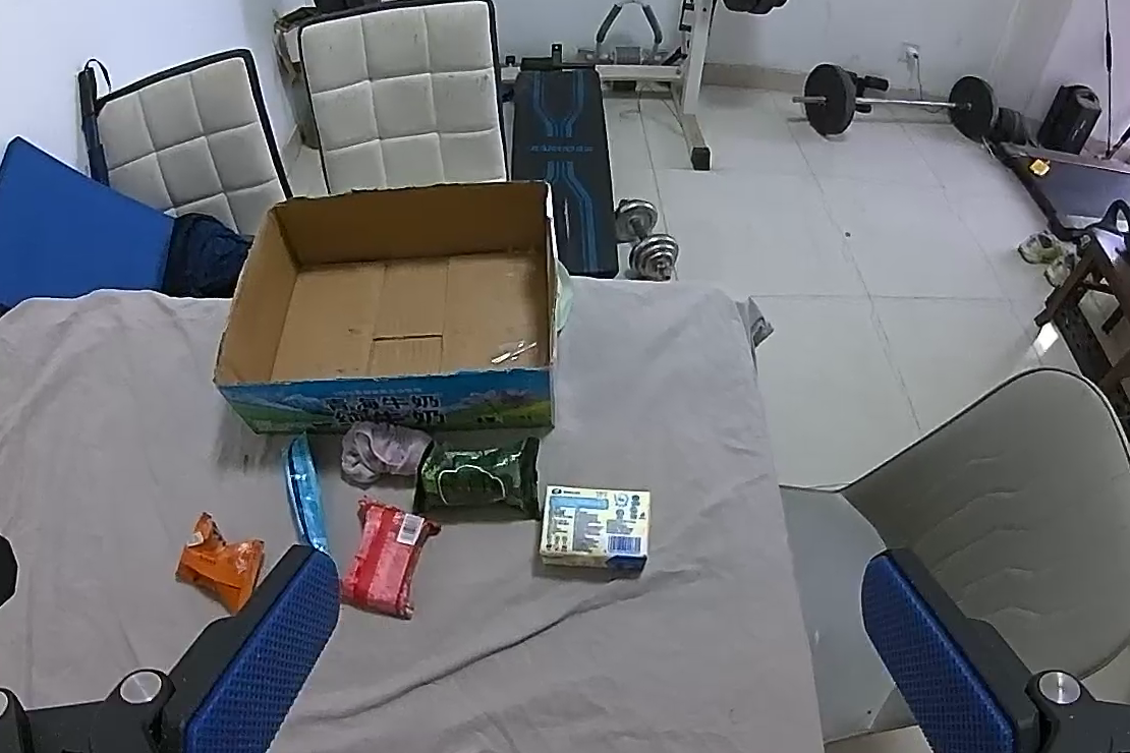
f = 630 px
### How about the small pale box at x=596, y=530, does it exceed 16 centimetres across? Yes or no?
No

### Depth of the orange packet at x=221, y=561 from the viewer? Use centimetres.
37.8 centimetres, roughly.

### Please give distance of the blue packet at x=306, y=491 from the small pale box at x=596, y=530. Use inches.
It's about 8.4 inches.

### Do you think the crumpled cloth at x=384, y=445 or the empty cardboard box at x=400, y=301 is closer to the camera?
Closer: the crumpled cloth

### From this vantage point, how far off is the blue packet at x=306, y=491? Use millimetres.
Close to 419 millimetres.

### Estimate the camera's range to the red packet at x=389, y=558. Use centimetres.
Somewhere near 38.5 centimetres.

